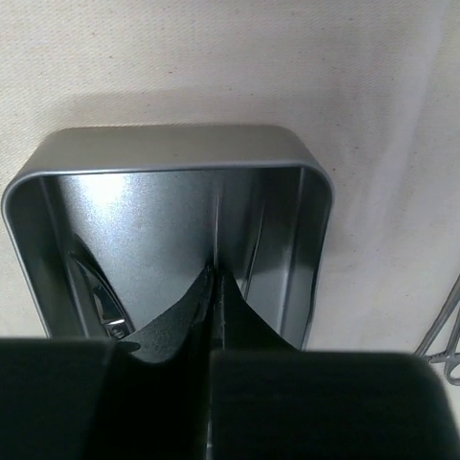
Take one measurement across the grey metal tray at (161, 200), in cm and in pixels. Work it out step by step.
Physical size ≈ 9.2 cm
Opposite edges: (7, 225), (323, 238)
Size in the image = sqrt((323 - 7)^2 + (238 - 225)^2) = 316 px
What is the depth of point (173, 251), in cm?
14.2
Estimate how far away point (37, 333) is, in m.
0.16
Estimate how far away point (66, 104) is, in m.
0.11
